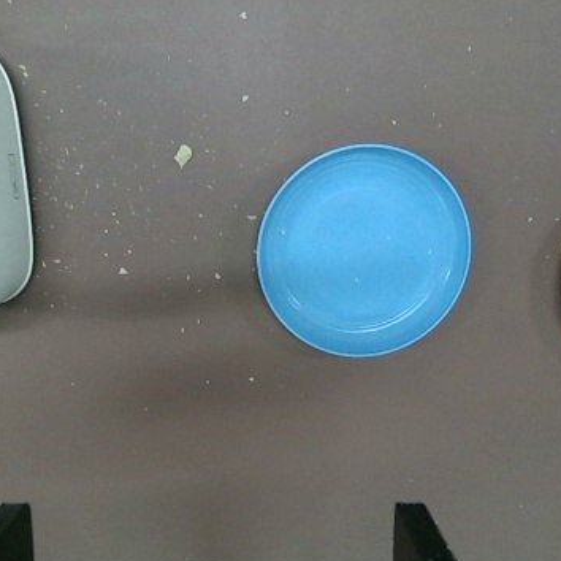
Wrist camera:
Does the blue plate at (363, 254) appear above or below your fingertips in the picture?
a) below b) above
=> b
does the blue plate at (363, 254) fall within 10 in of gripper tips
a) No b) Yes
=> a
